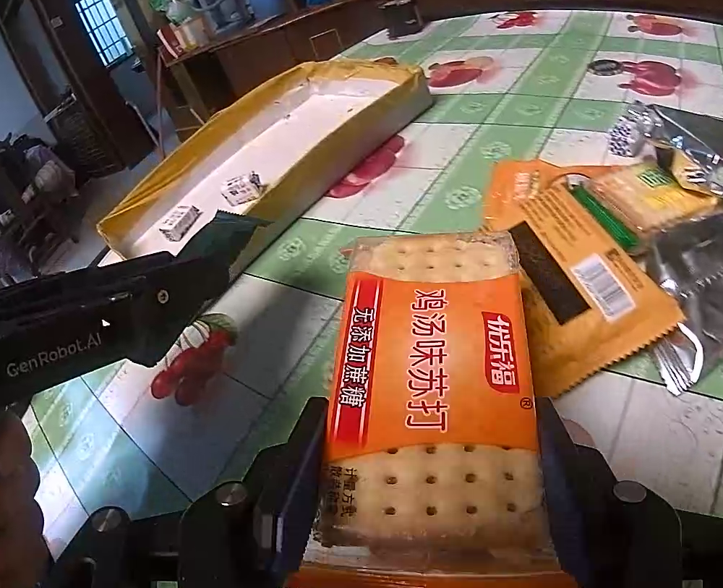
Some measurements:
Next: pixel (325, 456) or pixel (721, 408), which is closer to the camera?
a: pixel (325, 456)
b: pixel (721, 408)

a

Next: pixel (680, 3) or pixel (455, 577), which is closer to the camera?
a: pixel (680, 3)
b: pixel (455, 577)

b

Next: pixel (257, 538) or pixel (379, 526), which is closer to the camera?
a: pixel (379, 526)
b: pixel (257, 538)

b

How far off is pixel (252, 442) from whoever took this picture?
a: 5.1 in
b: 12.6 in
c: 8.0 in

c

